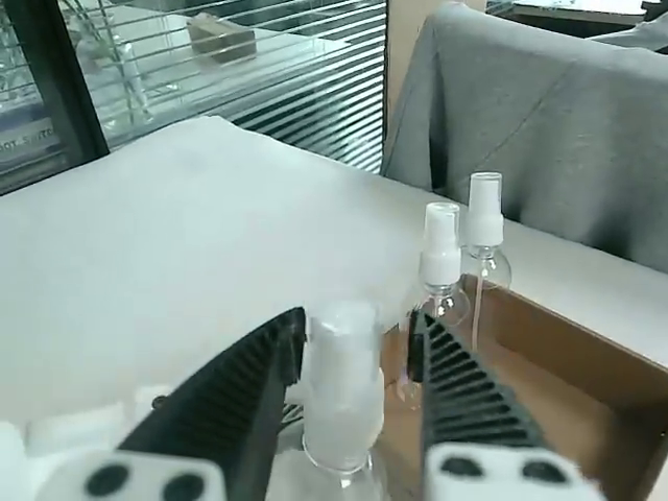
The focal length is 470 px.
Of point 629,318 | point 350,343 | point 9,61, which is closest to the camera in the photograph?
point 350,343

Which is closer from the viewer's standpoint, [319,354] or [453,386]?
[453,386]

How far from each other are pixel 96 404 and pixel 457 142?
418mm

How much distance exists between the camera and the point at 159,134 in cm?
66.2

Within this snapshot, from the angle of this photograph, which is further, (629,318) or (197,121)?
(197,121)

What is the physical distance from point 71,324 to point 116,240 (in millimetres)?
111

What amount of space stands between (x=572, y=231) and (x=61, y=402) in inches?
18.30

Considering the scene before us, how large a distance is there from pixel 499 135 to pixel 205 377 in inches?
17.29

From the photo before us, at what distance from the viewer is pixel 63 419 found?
32.1cm

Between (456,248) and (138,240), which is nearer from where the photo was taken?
(456,248)

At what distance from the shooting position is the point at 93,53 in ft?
2.206

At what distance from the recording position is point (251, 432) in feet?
0.283

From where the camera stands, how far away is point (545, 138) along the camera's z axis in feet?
1.437

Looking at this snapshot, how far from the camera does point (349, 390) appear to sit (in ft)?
0.428

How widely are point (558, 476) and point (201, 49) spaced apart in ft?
2.847

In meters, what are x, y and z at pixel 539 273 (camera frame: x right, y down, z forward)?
(0.175, 0.021, 0.423)

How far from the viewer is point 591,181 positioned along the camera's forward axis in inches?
17.00

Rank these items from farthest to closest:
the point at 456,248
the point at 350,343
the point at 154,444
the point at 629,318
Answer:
the point at 629,318
the point at 456,248
the point at 350,343
the point at 154,444

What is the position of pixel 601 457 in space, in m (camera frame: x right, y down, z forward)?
(0.159, 0.127, 0.291)

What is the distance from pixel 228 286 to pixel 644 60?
1.238ft

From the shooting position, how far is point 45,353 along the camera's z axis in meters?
0.365

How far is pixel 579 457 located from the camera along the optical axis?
0.291m

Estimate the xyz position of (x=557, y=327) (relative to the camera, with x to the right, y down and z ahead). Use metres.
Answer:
(0.145, 0.052, 0.320)
